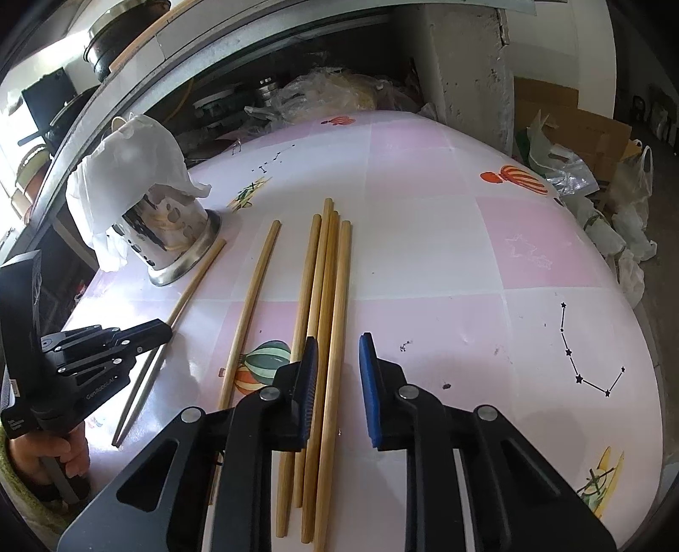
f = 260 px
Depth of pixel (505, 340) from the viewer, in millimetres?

121 millimetres

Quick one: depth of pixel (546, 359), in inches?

4.1 inches

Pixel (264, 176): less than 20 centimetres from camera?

no

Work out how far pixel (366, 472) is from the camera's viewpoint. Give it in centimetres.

10.3 centimetres

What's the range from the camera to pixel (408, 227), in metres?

0.191 metres

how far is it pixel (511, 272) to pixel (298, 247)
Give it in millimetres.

163 millimetres

